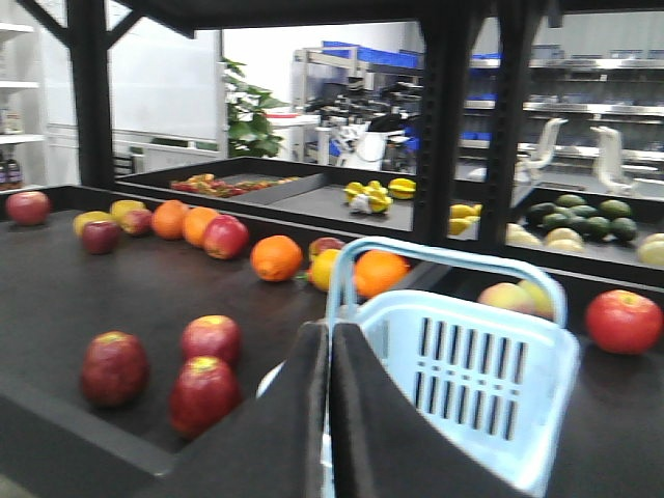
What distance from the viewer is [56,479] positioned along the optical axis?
18.14 inches

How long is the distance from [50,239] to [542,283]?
117.9 centimetres

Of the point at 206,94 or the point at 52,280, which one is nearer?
the point at 52,280

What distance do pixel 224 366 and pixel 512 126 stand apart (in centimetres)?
65.3

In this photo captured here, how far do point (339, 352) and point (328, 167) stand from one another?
1.914 metres

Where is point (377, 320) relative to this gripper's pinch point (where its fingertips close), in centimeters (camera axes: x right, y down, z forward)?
(4.8, 5.9, 40.1)

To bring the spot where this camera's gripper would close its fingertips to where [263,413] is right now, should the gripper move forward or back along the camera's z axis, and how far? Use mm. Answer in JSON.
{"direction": "back", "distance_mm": 42}

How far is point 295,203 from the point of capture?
1656 mm

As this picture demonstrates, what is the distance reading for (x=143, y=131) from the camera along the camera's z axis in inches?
91.28

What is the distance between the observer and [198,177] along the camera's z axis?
189.1 centimetres

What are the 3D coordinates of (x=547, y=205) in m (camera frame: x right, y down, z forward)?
(0.595, -0.072, 1.410)

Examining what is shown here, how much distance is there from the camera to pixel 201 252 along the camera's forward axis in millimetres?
1162

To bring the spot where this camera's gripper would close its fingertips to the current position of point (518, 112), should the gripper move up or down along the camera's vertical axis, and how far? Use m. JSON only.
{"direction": "up", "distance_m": 0.241}

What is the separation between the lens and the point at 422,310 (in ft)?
1.808

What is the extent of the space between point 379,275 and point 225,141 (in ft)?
4.607

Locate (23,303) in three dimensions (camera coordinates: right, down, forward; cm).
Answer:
(-50.7, 11.8, 86.1)

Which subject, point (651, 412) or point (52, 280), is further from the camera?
point (52, 280)

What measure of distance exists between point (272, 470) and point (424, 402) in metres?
0.541

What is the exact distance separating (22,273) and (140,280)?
232mm

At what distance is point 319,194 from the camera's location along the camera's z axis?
5.928 ft

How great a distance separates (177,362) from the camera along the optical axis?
691 millimetres

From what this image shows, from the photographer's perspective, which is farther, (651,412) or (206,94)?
(206,94)

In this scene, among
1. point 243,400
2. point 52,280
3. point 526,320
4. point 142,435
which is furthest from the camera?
point 52,280

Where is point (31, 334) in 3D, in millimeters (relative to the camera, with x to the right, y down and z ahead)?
(-435, 150, 758)

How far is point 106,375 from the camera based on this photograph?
0.565 m

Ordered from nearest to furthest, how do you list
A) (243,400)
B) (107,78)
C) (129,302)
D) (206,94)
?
(243,400) → (129,302) → (107,78) → (206,94)

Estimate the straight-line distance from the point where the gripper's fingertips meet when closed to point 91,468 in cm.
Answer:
40.3
